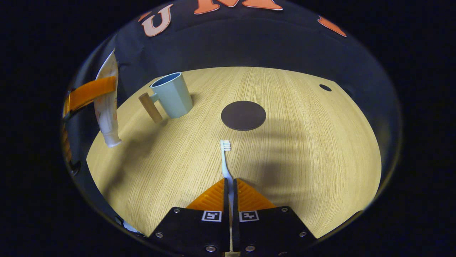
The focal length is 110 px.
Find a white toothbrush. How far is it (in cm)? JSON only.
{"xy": [225, 161], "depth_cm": 15.3}
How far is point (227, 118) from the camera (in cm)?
20.5
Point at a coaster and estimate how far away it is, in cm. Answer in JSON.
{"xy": [243, 115], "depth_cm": 20.6}
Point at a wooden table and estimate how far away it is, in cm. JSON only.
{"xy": [302, 150], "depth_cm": 14.5}
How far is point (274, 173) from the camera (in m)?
0.13
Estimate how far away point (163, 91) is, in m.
0.17
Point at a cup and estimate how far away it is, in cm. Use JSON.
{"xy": [172, 94], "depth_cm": 18.3}
